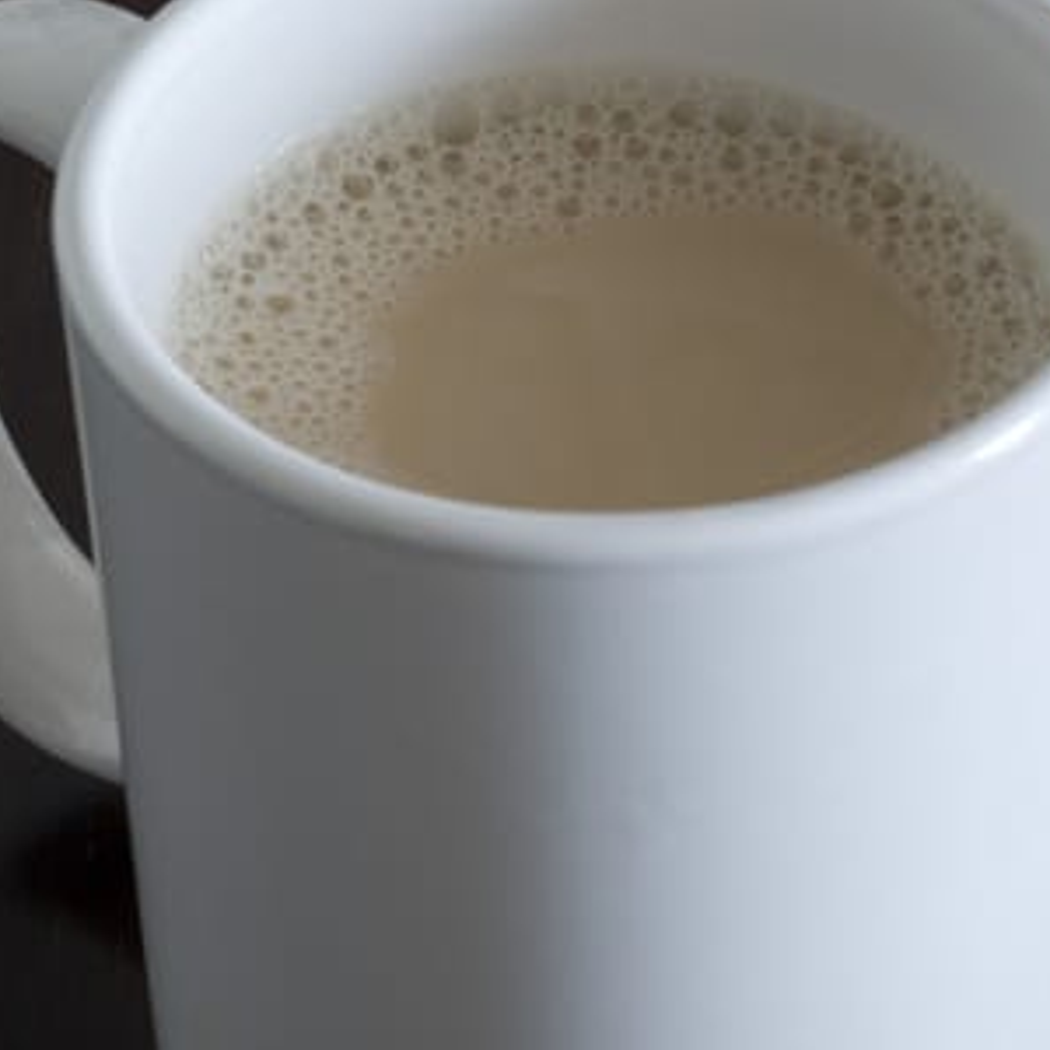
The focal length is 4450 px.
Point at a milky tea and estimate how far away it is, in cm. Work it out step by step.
Pixel: (607, 292)
Endpoints: (180, 299), (1048, 292)
Apparent size = sqrt((1048 - 180)^2 + (299 - 292)^2) = 868 px
True size ≈ 7.5 cm
Distance from the camera = focal length * true size / apparent size = 4450 * 7.5 / 868 = 38.5 cm
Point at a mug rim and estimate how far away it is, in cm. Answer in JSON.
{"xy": [589, 530], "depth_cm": 31.2}
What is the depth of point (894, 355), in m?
0.389
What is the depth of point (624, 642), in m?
0.317
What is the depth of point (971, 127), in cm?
37.6
